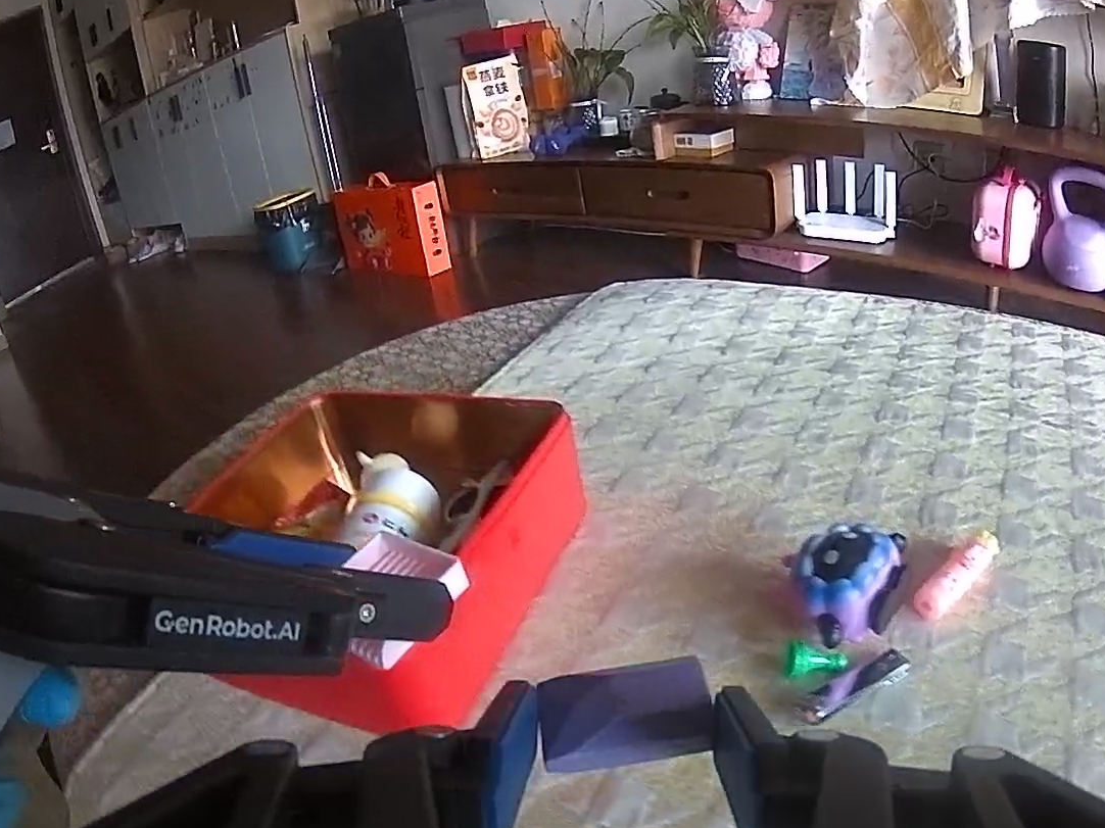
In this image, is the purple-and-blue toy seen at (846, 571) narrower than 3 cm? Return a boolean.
False

